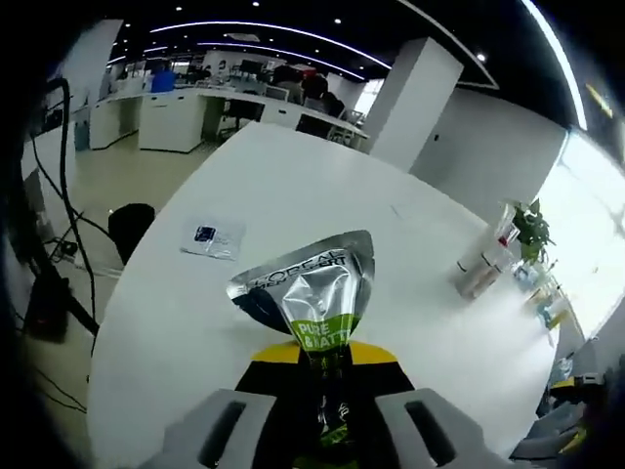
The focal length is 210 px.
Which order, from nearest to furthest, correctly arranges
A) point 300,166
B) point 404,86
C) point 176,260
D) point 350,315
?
point 350,315, point 176,260, point 300,166, point 404,86

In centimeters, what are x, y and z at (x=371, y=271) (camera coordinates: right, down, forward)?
(3.1, 1.5, 12.8)

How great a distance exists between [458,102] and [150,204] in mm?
4384

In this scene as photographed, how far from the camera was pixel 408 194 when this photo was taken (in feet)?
2.180

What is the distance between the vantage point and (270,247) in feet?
0.781

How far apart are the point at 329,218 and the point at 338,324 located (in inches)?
9.89

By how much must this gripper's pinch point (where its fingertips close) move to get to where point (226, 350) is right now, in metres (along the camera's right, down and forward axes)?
(-0.073, 0.030, 0.011)

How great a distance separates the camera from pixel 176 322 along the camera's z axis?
0.131 meters

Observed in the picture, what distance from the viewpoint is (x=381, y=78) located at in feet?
13.016

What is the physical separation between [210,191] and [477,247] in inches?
18.05

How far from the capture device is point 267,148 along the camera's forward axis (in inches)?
19.87

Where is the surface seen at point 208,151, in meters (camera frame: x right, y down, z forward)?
(-1.385, -1.165, 2.051)

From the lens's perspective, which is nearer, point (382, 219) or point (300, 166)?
point (382, 219)

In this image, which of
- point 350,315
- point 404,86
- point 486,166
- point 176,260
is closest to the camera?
point 350,315

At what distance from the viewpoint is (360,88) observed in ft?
15.041

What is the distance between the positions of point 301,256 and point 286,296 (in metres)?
0.028

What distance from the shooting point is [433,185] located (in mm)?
2884

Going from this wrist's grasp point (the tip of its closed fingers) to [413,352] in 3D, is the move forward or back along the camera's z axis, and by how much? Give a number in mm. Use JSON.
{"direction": "forward", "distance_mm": 71}

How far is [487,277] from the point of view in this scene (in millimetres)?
296

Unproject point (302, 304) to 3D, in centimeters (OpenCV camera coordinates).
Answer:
(-1.0, 3.0, 10.6)

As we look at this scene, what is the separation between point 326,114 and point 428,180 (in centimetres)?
193.4

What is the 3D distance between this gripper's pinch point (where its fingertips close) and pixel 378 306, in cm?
13.0

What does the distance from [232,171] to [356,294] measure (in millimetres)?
340

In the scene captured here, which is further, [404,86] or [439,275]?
[404,86]

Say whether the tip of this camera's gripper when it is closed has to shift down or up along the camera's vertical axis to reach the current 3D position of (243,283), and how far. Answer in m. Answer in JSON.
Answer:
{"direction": "up", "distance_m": 0.029}

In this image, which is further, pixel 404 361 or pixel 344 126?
pixel 344 126

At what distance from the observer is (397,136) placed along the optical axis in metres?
2.267
